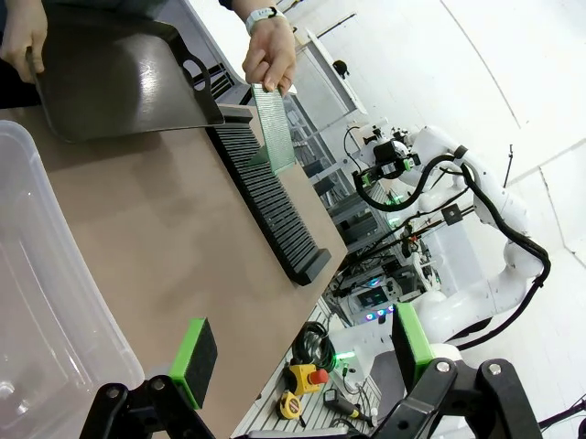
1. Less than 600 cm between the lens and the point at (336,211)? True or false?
True.
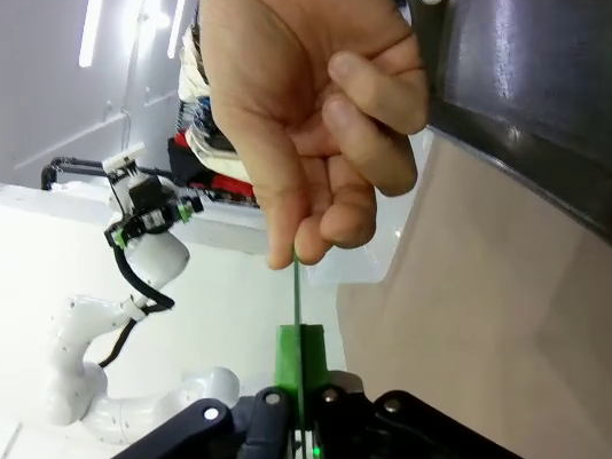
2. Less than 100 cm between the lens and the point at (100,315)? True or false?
True.
